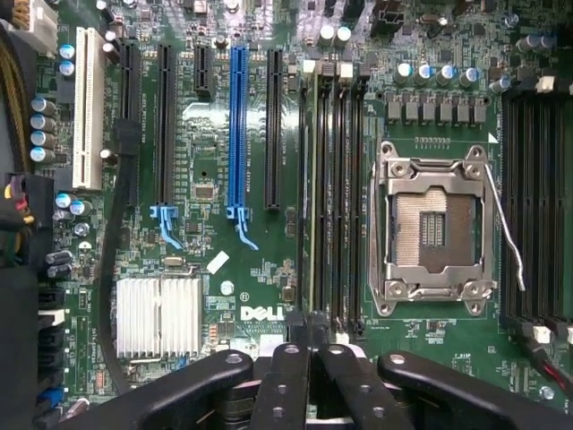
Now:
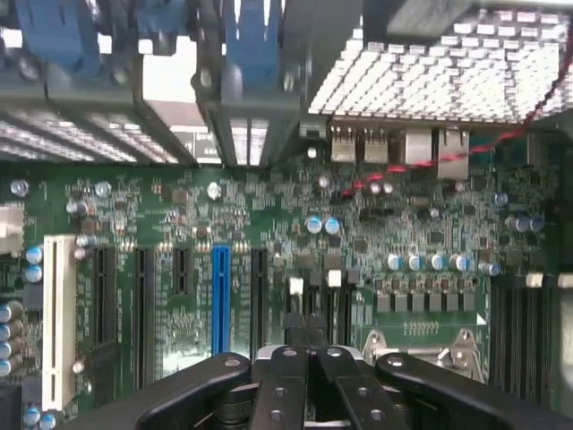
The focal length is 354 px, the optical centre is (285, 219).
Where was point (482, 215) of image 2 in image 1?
[492, 36]
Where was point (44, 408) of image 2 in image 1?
[74, 186]
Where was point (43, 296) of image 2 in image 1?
[75, 86]
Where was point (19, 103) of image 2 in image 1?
out of view
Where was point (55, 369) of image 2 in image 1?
[84, 151]
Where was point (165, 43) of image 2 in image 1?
out of view
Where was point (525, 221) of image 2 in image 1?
[536, 38]
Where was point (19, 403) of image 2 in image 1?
[52, 189]
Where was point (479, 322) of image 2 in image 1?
[491, 141]
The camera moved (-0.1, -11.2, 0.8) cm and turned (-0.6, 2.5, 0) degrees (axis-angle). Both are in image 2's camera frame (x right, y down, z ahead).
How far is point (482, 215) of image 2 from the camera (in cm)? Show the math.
Same point in image 1: (492, 36)
Lens distortion: small
With the camera's turn undone = (492, 36) rotated by (0.6, -2.5, 0) degrees = (473, 36)
Parallax in y = 36 - 215 = -179 px
Pixels from centre = 36 - 219 = -183 px
Depth = (focal length * move down - pixels from centre * move ahead) / parallax = (354 * (-11.2) - (-183) * 0.8) / (-179) = (-3964.8 - (-146.4)) / (-179) = -3818.4 / (-179) = 21.3 cm
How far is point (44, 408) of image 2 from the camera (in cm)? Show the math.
Same point in image 1: (74, 186)
Lens distortion: small
With the camera's turn undone = (74, 186) rotated by (0.6, -2.5, 0) degrees = (52, 181)
Parallax in y = 181 - 408 = -227 px
Pixels from centre = 181 - 219 = -38 px
Depth = (focal length * move down - pixels from centre * move ahead) / parallax = (354 * (-11.2) - (-38) * 0.8) / (-227) = (-3964.8 - (-30.4)) / (-227) = -3934.4 / (-227) = 17.3 cm
